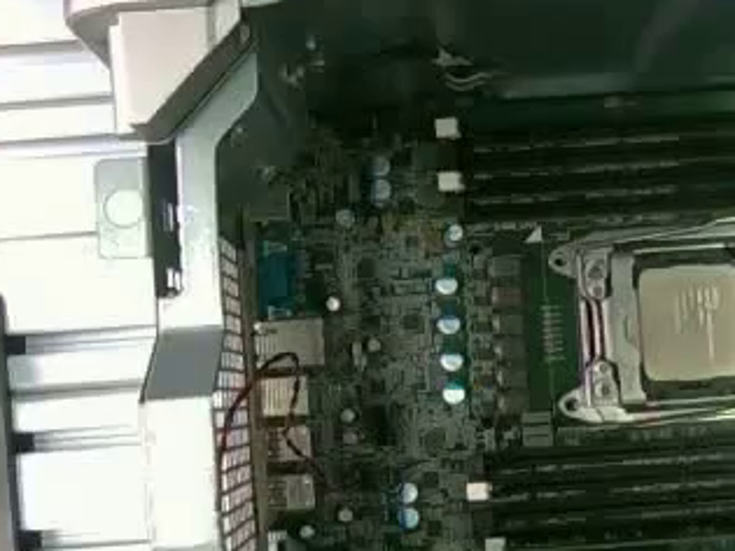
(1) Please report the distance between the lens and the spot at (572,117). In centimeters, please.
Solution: 36.2cm
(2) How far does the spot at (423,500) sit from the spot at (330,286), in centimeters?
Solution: 9.0cm
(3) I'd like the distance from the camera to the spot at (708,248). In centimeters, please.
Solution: 34.6cm
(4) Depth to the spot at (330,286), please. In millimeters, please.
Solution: 361mm
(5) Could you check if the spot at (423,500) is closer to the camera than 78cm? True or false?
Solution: true
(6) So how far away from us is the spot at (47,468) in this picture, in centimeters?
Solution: 37.8cm
